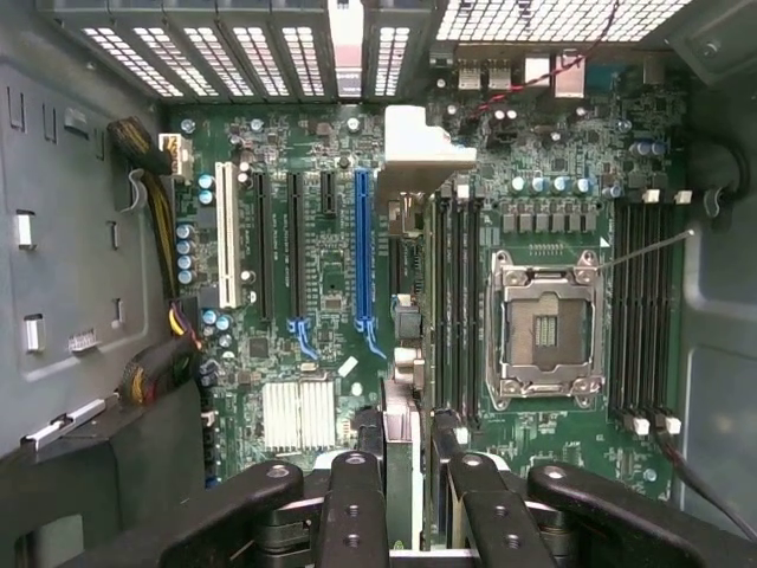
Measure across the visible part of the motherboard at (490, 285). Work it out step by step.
Physical span ≈ 30.5 cm
Opposite edges: (195, 295), (679, 280)
Apparent span = sqrt((679 - 195)^2 + (295 - 280)^2) = 484 px
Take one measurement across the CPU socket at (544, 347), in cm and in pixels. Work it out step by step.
Physical span ≈ 8.3 cm
Opposite edges: (544, 267), (545, 397)
Apparent span = sqrt((545 - 544)^2 + (397 - 267)^2) = 130 px
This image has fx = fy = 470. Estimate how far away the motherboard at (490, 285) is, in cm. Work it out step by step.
Distance = focal length * physical span / apparent span = 470 * 30.5 / 484 = 29.6 cm
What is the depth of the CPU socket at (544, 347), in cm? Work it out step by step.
Distance = focal length * physical span / apparent span = 470 * 8.3 / 130 = 30.0 cm
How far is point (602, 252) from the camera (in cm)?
29.3
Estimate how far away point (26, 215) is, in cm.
16.5
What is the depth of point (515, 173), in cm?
28.8
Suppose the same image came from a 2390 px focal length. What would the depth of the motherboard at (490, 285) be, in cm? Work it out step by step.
Distance = focal length * physical span / apparent span = 2390 * 30.5 / 484 = 150.6 cm
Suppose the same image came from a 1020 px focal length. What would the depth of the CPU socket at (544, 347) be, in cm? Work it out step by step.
Distance = focal length * physical span / apparent span = 1020 * 8.3 / 130 = 65.1 cm
